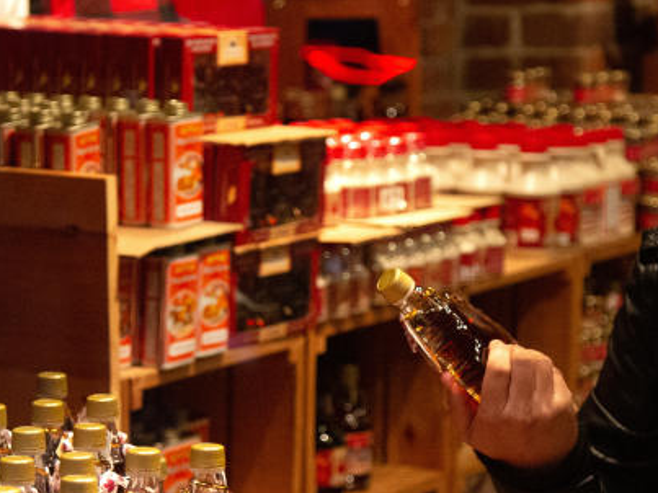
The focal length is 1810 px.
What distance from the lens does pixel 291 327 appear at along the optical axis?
11.0 ft

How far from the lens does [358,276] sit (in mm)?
3545

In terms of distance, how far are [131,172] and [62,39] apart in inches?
13.0

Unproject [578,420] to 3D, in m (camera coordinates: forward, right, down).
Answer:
(2.34, 0.32, 0.22)

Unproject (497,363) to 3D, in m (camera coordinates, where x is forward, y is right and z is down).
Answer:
(2.10, 0.20, 0.14)

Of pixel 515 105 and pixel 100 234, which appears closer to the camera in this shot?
pixel 100 234

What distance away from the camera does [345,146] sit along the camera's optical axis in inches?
142

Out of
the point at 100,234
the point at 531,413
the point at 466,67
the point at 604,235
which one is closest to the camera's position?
the point at 531,413

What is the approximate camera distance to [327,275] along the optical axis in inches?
137

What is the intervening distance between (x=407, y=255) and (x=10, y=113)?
110cm

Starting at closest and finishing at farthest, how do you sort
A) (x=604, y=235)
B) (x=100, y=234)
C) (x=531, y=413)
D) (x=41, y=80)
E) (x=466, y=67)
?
(x=531, y=413) → (x=100, y=234) → (x=41, y=80) → (x=604, y=235) → (x=466, y=67)

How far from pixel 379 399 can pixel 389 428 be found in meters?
0.07

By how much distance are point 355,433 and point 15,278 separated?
4.00ft

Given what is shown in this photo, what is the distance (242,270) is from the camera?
3.21m

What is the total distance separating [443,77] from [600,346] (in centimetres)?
141

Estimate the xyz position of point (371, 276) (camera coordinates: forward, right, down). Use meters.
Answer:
(3.58, 0.08, 0.06)

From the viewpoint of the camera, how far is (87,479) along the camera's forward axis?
5.67 ft

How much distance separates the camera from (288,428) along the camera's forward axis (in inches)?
137

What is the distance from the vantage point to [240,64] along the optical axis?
324 centimetres

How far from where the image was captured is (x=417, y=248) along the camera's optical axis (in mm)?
3721

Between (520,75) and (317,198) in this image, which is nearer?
(317,198)

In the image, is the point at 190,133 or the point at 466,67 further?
the point at 466,67

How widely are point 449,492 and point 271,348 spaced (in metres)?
0.87
